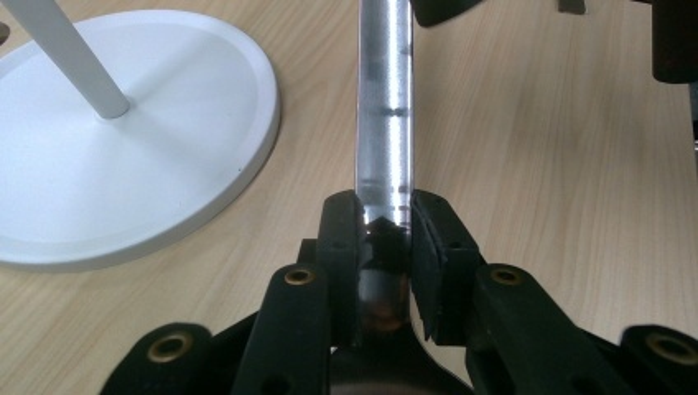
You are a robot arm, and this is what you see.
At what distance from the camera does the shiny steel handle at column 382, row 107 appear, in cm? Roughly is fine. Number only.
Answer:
9
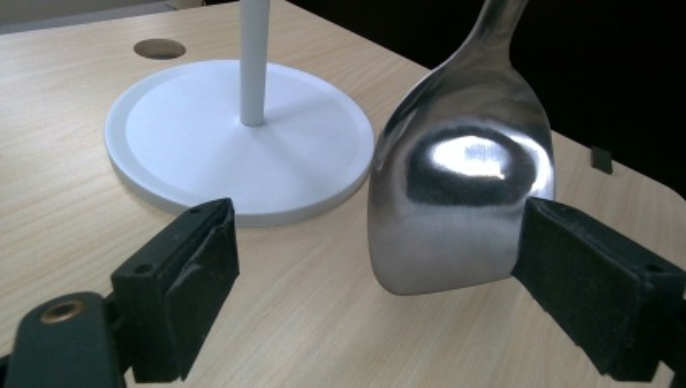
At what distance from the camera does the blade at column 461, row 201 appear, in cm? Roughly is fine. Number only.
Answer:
14
